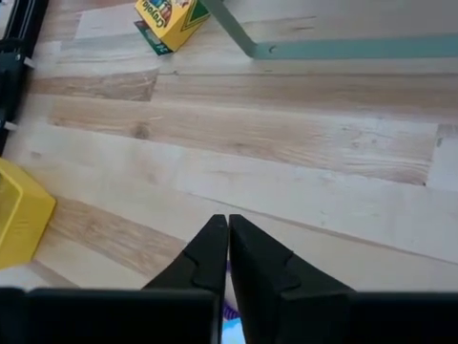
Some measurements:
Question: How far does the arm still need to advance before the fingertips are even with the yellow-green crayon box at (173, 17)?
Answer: about 25.7 centimeters

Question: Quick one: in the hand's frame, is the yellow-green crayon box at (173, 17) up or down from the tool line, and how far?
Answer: 9.4 centimeters up

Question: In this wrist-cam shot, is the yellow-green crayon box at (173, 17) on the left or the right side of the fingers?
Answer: left

